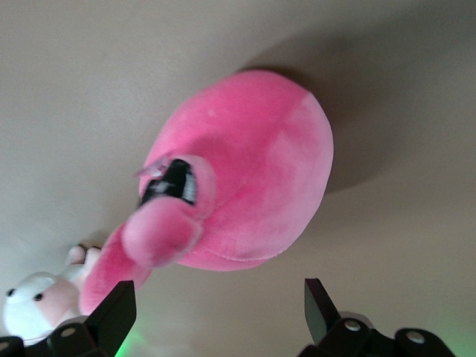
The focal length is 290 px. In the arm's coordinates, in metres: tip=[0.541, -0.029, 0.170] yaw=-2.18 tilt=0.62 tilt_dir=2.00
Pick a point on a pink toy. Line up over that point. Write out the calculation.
Pink toy: pixel (248, 167)
Where the gripper would land: (235, 251)
Error right in the image ≈ 0.000 m
Error up in the image ≈ 0.047 m
Image right, in the arm's axes = (cos(yaw), sin(yaw)) = (cos(-2.18), sin(-2.18)) = (-0.572, -0.820)
Image up, in the arm's axes = (-sin(yaw), cos(yaw)) = (0.820, -0.572)
Move = error right × image right + error up × image up = 0.000 × (-0.572, -0.820) + 0.047 × (0.820, -0.572) = (0.039, -0.027) m
Goal = tip + move = (0.541, -0.029) + (0.039, -0.027) = (0.580, -0.056) m
Length of the move = √(0.039² + (-0.027)²) = 0.047 m
Already lined up (within 0.02 m)? 0.047 ≥ 0.02, so no
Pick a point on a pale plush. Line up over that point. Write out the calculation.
Pale plush: pixel (36, 303)
Where the gripper would land: (235, 251)
Error right in the image ≈ -0.344 m
Error up in the image ≈ -0.281 m
Image right, in the arm's axes = (cos(yaw), sin(yaw)) = (cos(-2.18), sin(-2.18)) = (-0.572, -0.820)
Image up, in the arm's axes = (-sin(yaw), cos(yaw)) = (0.820, -0.572)
Move = error right × image right + error up × image up = -0.344 × (-0.572, -0.820) + (-0.281) × (0.820, -0.572) = (-0.034, 0.443) m
Goal = tip + move = (0.541, -0.029) + (-0.034, 0.443) = (0.507, 0.414) m
Length of the move = √((-0.034)² + 0.443²) = 0.444 m
Already lined up (within 0.02 m)? 0.444 ≥ 0.02, so no
